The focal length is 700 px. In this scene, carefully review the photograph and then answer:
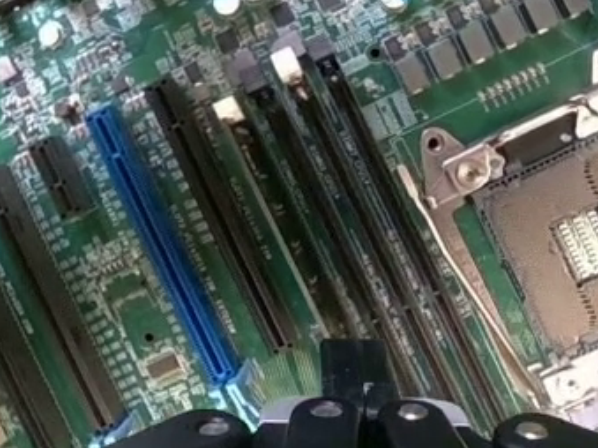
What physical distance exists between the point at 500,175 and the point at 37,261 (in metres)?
0.14

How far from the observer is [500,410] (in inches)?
8.42

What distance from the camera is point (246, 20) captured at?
210 mm

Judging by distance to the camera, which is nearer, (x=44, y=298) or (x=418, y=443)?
(x=418, y=443)

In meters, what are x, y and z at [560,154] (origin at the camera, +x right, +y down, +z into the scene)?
(0.077, -0.021, 0.204)

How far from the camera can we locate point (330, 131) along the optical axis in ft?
0.68

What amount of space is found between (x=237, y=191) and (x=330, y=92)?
0.04 metres

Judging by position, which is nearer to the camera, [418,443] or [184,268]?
[418,443]

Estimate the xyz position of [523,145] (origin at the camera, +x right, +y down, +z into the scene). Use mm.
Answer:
(67, -24, 206)

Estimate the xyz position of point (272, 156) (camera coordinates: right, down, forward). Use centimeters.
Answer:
(-0.8, -2.1, 21.2)

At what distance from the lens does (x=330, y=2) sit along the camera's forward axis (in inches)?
8.13

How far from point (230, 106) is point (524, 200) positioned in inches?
3.60

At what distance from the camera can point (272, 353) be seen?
0.691ft

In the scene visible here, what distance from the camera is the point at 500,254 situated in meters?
0.21

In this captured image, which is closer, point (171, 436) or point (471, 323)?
point (171, 436)

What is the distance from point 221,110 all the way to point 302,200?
3.9cm

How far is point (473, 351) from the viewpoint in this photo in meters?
0.21

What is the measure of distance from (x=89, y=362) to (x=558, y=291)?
146 mm

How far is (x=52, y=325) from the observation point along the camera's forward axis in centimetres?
21.7

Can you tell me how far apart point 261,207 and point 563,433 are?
0.381 ft

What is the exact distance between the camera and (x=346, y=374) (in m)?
0.14
